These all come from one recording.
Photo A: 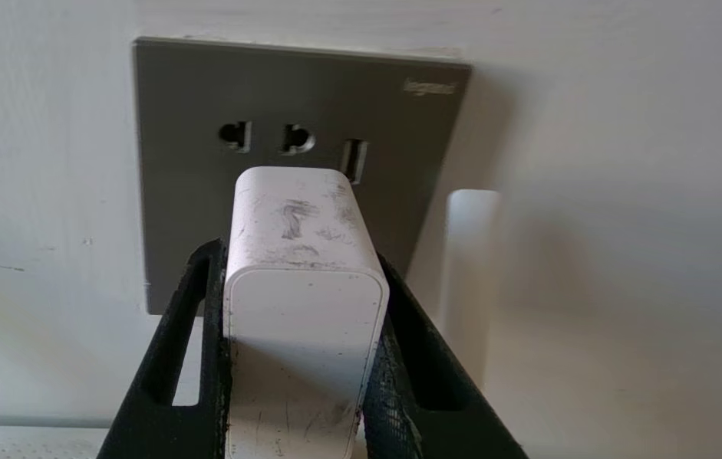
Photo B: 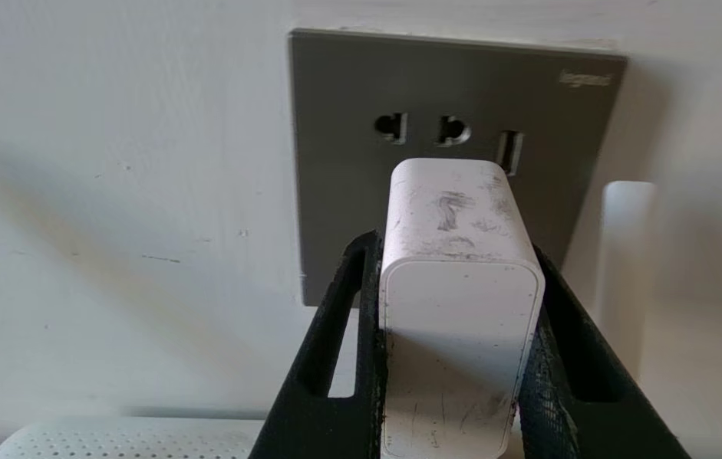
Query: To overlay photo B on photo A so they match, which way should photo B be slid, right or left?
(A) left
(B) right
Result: (A)
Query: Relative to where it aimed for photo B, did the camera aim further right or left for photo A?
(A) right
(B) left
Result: (A)
